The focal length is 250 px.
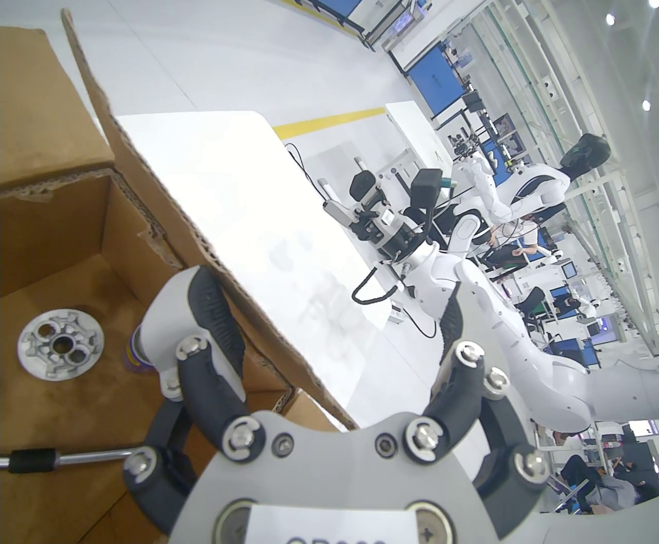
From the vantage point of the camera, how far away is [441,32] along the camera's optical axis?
4.568 metres

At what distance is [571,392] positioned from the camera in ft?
1.293

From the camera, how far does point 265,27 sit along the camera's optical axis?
1960 millimetres

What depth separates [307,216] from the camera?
558 mm

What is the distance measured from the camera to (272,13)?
2.132 meters

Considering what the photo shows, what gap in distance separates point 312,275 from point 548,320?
5.777 m

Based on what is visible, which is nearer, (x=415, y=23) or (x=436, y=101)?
(x=415, y=23)

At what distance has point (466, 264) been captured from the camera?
0.391 m

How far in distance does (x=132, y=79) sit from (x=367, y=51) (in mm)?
4439

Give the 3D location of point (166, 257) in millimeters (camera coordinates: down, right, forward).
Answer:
(-11, -131, 185)

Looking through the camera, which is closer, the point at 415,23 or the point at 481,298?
the point at 481,298

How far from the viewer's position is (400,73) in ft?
17.108

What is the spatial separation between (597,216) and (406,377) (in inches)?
235.67

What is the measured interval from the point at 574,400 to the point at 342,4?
16.225ft

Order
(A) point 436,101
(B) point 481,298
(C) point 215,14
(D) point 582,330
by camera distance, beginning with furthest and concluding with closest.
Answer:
(A) point 436,101 → (D) point 582,330 → (C) point 215,14 → (B) point 481,298

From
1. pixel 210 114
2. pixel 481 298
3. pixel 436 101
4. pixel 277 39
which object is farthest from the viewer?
pixel 436 101

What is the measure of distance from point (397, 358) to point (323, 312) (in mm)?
1224

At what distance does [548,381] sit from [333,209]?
469 mm

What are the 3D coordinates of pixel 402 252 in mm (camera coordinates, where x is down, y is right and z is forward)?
(-31, 105, 390)

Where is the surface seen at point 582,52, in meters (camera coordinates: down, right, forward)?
(-4.764, 5.339, 4.502)

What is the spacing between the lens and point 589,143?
1.237 m

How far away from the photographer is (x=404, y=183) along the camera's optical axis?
2.825 meters

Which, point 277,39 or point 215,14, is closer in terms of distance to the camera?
point 215,14
